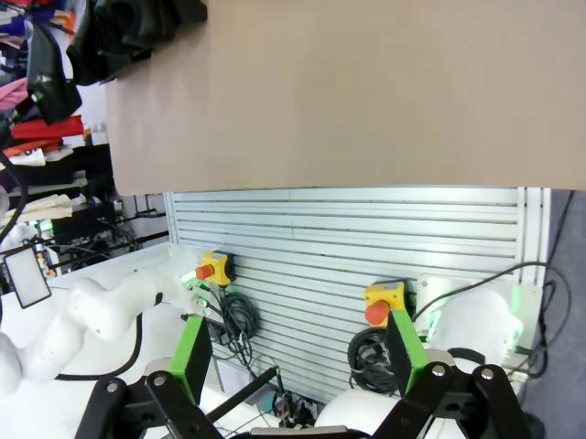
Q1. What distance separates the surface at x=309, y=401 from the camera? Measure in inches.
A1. 34.6 inches

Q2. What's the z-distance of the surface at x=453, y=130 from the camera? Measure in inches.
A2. 15.2 inches

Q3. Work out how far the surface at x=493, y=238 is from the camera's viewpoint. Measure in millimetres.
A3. 499 millimetres

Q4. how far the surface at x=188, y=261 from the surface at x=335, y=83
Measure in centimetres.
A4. 69.5 centimetres

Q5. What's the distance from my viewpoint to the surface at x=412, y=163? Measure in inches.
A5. 17.0 inches

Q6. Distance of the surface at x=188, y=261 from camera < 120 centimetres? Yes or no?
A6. yes

